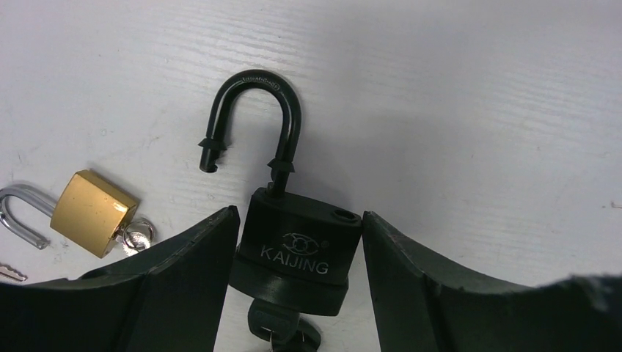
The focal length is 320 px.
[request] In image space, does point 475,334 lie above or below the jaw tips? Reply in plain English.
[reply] In the photo, point 475,334 is below the jaw tips.
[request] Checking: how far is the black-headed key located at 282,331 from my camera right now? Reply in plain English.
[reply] The black-headed key located at 282,331 sits about 6.3 inches away.
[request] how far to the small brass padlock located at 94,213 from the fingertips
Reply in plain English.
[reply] 4.1 inches.
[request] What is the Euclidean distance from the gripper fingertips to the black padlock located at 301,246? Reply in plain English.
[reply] It measures 0.6 inches.
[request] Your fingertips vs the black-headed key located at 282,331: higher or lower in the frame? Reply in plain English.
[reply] The fingertips are higher in the frame.
